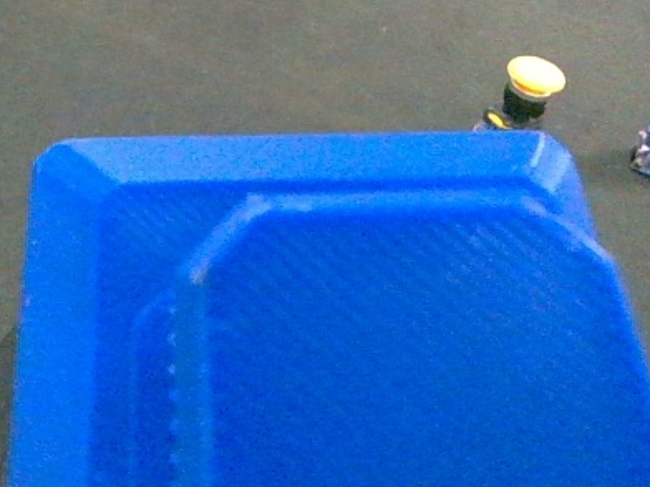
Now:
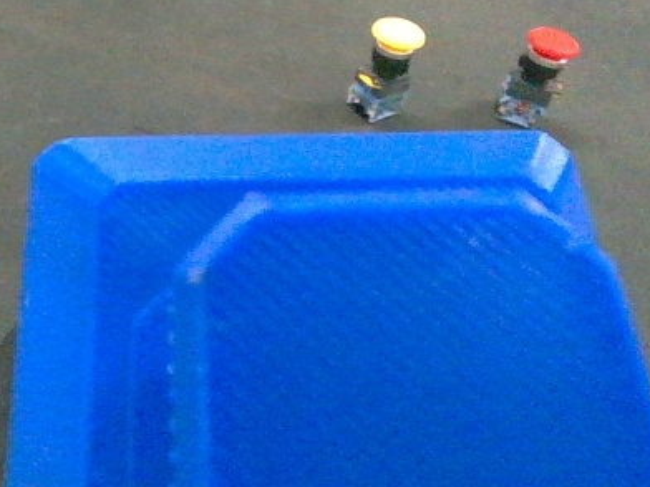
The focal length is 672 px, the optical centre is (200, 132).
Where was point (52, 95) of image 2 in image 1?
[168, 113]
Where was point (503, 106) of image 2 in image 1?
[640, 158]
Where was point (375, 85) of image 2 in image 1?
[508, 127]
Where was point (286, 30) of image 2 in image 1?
[403, 59]
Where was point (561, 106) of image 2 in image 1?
out of view
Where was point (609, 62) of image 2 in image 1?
out of view
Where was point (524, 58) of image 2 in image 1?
out of view
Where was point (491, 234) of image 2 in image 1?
on the gripper
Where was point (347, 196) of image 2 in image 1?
on the gripper
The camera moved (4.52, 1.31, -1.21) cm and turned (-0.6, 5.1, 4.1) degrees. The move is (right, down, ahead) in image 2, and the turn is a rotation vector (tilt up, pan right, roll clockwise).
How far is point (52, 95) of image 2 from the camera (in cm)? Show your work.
In image 1: (168, 113)
Lens distortion: small
Corrected for the turn = (168, 113) rotated by (0.6, -5.1, -4.1) degrees = (106, 110)
Disparity in x = 106 - 52 = 54 px
Pixels from centre = 106 - 200 = -94 px
Depth = (focal length * move right - pixels from centre * move ahead) / disparity = (672 * 4.52 - (-94) * (-1.21)) / 54 = (3037.44 - 113.74) / 54 = 2923.7 / 54 = 54.1 cm
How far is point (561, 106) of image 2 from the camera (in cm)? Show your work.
In image 1: out of view, so can't triangulate
Estimated depth ≈ 59.6 cm
